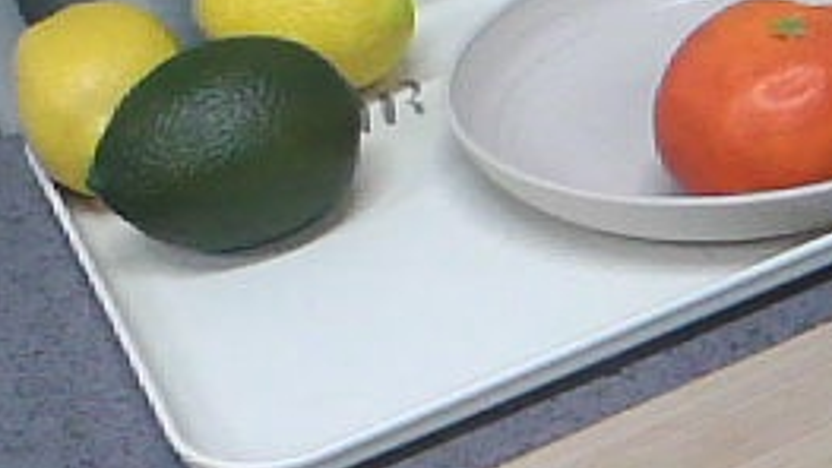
Q: Which side of the dark green lime, left or right in the camera view, faces away from the orange located at [779, 96]?
A: left
Q: Which vertical edge of the frame is not the closest one to the dark green lime, right or left?
A: right
Q: Of left or right, which half of the picture contains the orange located at [779, 96]?
A: right
